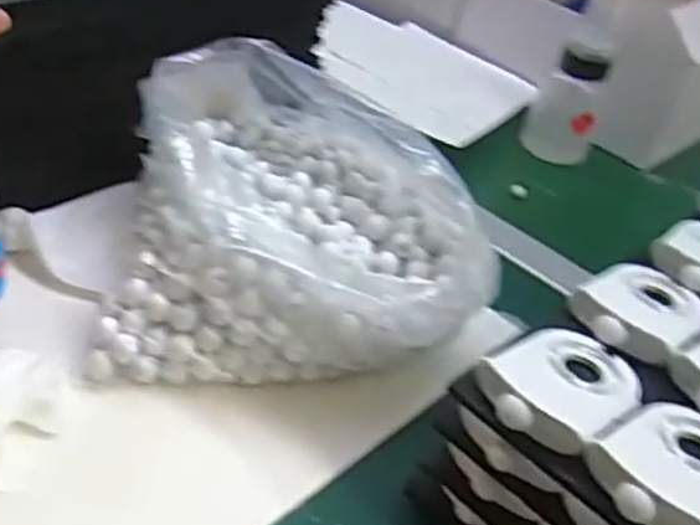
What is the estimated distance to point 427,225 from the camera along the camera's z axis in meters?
0.563

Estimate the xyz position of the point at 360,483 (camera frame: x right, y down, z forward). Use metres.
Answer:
(0.005, 0.119, 0.463)

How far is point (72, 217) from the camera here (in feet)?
1.928

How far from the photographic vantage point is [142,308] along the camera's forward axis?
48.1 centimetres

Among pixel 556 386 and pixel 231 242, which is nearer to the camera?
pixel 556 386

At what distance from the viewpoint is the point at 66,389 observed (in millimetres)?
460

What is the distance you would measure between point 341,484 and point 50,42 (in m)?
0.337

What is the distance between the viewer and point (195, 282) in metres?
0.479

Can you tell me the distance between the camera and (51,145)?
1.877 ft

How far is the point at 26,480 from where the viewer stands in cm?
41.7

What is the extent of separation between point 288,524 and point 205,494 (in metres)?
0.047

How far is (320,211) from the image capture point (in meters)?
0.566

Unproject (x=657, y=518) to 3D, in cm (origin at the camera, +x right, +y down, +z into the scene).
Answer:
(12.7, 10.6, 36.8)

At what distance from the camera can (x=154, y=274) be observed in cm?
48.7

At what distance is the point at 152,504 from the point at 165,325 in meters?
0.100

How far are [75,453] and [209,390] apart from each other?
0.089 meters

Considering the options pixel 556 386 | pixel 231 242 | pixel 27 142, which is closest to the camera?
pixel 556 386

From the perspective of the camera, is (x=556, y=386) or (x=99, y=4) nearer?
(x=556, y=386)

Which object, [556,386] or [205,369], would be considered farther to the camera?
[205,369]

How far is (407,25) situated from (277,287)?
58.6 centimetres

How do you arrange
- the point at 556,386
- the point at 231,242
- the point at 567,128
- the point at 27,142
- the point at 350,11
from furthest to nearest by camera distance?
1. the point at 350,11
2. the point at 567,128
3. the point at 27,142
4. the point at 231,242
5. the point at 556,386

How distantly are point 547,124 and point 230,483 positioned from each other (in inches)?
20.71

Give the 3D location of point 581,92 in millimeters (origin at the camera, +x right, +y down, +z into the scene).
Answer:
(219, -162, 816)
